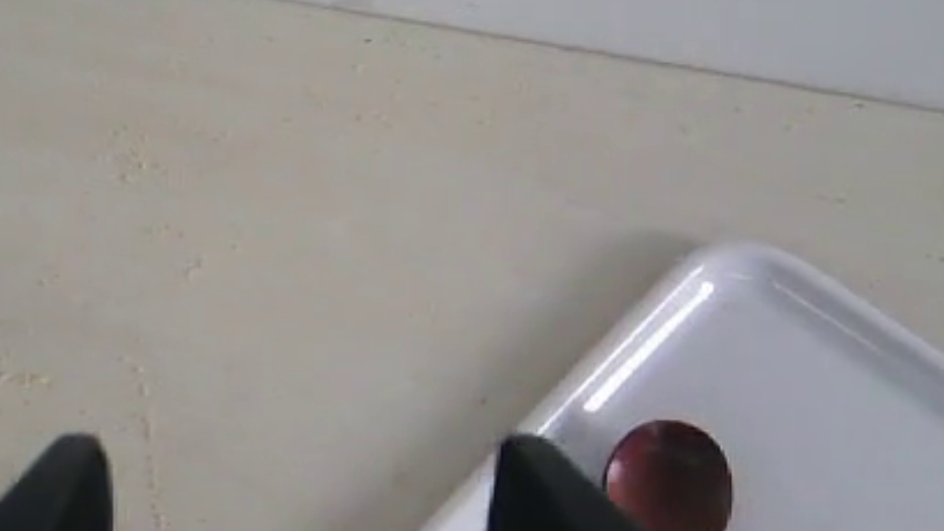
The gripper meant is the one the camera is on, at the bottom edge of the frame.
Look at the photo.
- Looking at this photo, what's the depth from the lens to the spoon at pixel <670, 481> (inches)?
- 15.3 inches.
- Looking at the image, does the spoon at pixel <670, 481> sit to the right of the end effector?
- Yep.
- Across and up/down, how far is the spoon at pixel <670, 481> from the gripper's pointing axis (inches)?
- Right 5.0 inches and down 5.9 inches.
